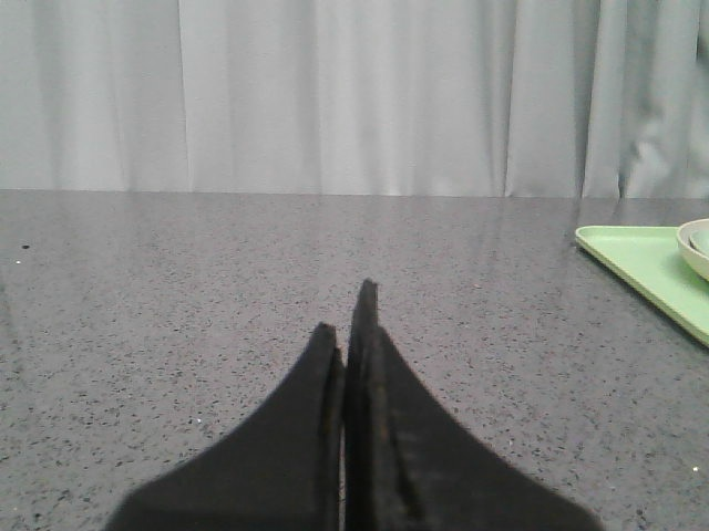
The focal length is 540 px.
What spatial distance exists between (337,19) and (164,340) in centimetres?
49.6

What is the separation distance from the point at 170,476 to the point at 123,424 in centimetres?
23.4

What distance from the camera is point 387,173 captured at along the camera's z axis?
0.759 metres

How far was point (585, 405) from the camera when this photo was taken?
0.290 meters

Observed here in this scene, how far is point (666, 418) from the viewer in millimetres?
281

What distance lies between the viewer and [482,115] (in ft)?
2.424

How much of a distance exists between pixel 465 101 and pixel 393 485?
71.5 cm

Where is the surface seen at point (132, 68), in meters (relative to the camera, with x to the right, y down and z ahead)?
(-0.287, -0.223, 0.705)

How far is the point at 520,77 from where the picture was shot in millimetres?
716

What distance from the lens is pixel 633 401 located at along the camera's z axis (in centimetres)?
29.6

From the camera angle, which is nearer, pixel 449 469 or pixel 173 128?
pixel 449 469

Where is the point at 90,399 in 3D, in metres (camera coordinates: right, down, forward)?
(-0.140, 0.084, 0.290)

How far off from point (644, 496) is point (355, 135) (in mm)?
582

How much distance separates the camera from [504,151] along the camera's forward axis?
2.478ft

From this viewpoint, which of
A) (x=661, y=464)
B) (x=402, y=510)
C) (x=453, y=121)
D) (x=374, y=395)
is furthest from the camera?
(x=453, y=121)

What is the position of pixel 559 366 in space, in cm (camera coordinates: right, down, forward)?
(12.3, 7.6, 32.9)

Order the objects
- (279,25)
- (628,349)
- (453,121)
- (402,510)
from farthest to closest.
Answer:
1. (453,121)
2. (279,25)
3. (628,349)
4. (402,510)

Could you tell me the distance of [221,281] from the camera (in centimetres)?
45.0

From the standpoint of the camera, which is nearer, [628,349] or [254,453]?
[254,453]

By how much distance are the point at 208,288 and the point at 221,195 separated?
0.338 meters

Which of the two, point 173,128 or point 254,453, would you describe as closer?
point 254,453

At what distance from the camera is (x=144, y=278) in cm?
45.6

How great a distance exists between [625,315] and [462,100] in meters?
0.417
